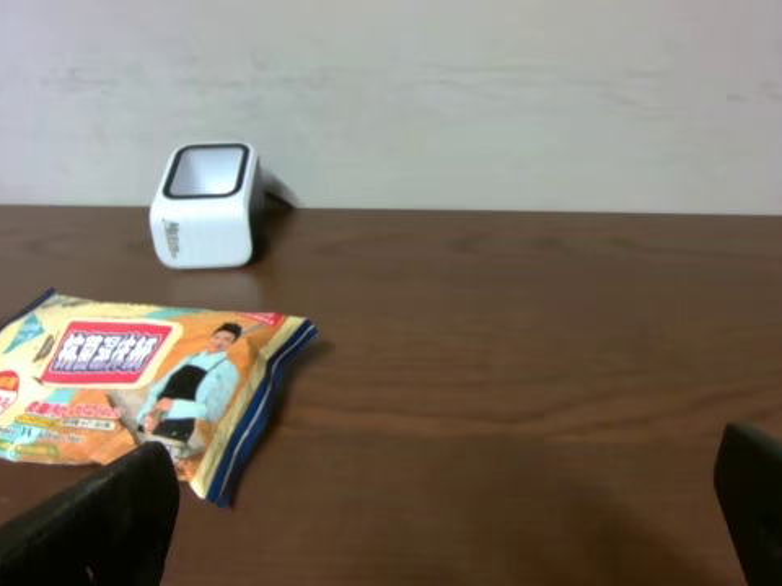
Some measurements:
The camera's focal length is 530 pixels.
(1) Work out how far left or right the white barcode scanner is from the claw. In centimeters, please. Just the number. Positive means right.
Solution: -20.4
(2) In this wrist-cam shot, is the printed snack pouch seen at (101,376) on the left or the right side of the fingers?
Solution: left
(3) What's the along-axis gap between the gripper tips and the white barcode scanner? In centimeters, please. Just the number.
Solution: 38.7
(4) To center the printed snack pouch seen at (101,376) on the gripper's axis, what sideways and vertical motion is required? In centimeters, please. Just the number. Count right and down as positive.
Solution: [-19.7, 10.3]
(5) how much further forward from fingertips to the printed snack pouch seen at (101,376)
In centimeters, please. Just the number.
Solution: 18.6
